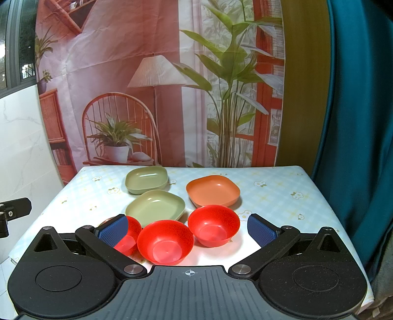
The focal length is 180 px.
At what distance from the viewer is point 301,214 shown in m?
0.44

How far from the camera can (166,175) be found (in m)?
0.62

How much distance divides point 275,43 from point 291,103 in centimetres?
24.3

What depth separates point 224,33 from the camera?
0.51 meters

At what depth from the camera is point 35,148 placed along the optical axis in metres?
0.90

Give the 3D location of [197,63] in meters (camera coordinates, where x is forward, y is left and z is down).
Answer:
(0.584, -0.034, -0.393)

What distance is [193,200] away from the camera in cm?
53.0

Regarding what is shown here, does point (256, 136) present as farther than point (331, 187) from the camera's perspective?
Yes

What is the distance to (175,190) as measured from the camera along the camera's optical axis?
0.59 metres

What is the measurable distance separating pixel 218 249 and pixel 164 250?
0.12 m

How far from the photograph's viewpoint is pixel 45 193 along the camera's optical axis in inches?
40.26

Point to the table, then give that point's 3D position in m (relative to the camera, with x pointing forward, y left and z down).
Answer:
(282, 194), at (0.527, -0.301, 0.073)

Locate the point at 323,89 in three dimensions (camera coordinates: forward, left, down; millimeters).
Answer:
(567, -580, -351)

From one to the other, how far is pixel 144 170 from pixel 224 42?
0.56 metres

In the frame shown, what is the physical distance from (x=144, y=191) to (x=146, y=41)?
55.8 centimetres

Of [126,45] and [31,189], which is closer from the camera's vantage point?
[126,45]

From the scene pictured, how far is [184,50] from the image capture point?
564 mm

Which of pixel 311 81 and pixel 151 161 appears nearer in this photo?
pixel 311 81
